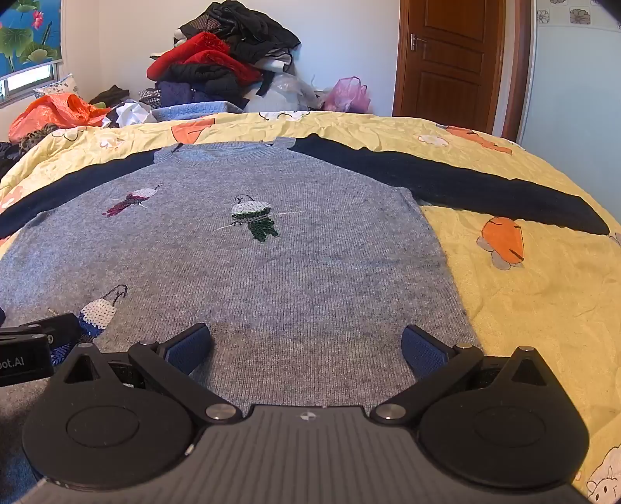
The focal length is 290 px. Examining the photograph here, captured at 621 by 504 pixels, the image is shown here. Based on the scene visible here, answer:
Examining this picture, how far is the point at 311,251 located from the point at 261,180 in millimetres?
131

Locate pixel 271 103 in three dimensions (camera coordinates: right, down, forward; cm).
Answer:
(-21.2, -94.5, 155.6)

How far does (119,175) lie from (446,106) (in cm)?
236.1

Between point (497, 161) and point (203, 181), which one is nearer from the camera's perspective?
point (203, 181)

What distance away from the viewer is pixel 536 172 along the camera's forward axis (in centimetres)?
38.7

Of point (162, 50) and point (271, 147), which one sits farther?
point (162, 50)

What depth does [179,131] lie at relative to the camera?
0.45 metres

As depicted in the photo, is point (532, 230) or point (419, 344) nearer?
point (419, 344)

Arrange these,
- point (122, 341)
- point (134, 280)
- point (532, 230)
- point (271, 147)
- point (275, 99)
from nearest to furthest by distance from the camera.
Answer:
point (122, 341) → point (134, 280) → point (532, 230) → point (271, 147) → point (275, 99)

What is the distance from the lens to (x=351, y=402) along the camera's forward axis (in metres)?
0.12

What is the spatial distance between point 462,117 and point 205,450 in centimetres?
257.7

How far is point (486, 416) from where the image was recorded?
0.152 feet

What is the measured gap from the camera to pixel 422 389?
62 millimetres

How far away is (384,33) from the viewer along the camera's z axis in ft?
5.34

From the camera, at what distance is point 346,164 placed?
328 mm

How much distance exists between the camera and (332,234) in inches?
8.55

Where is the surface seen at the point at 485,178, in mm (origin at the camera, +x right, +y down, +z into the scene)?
(237, -109, 322)

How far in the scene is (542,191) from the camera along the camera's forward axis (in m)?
0.30

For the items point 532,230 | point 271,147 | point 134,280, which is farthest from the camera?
point 271,147

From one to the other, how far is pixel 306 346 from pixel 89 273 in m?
0.17

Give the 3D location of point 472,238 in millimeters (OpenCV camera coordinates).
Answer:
(140, -19, 216)

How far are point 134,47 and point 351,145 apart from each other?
2700 mm

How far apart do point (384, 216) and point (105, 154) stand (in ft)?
1.57
